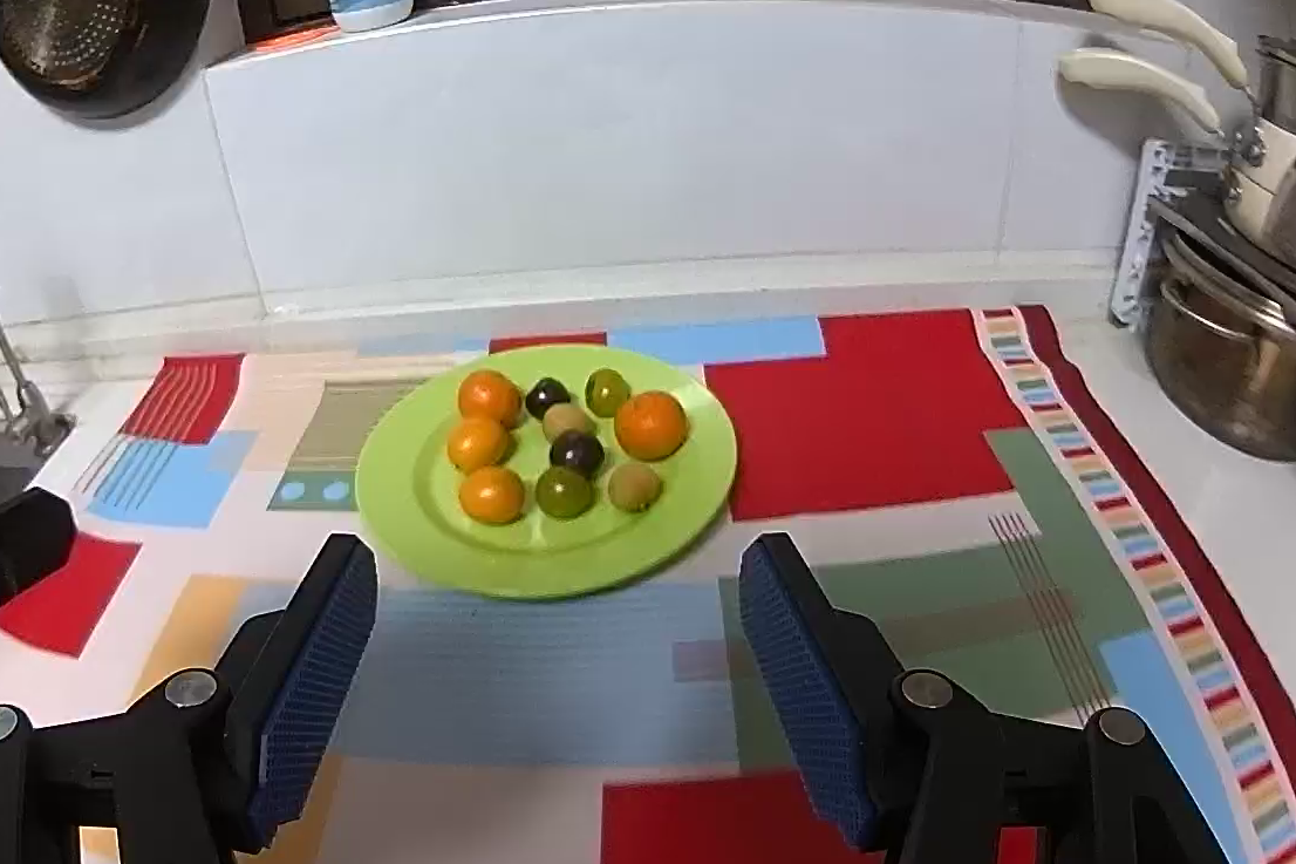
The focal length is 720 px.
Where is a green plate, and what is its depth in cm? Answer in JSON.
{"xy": [414, 516], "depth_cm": 38.4}
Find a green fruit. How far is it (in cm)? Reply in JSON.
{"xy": [563, 495], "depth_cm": 37.6}
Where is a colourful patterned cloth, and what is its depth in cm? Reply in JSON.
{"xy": [557, 849], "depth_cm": 22.9}
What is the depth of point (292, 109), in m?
0.47
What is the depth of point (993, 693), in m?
0.25
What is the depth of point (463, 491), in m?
0.38
